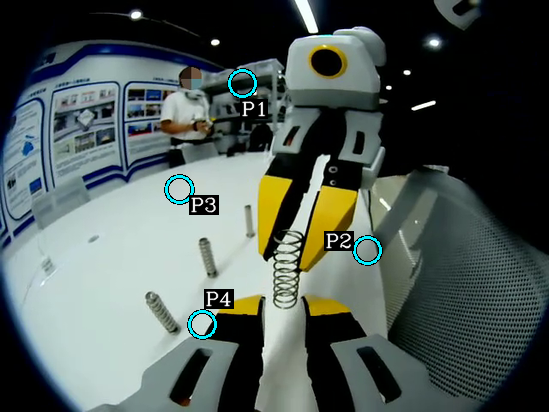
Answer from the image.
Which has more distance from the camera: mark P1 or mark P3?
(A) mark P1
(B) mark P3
(A)
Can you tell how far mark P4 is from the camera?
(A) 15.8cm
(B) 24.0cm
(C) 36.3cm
(A)
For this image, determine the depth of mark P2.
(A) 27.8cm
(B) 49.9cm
(A)
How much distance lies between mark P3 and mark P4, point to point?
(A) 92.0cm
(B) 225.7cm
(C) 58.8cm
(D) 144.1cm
(C)
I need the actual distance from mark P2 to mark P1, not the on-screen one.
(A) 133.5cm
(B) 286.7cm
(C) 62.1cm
(B)
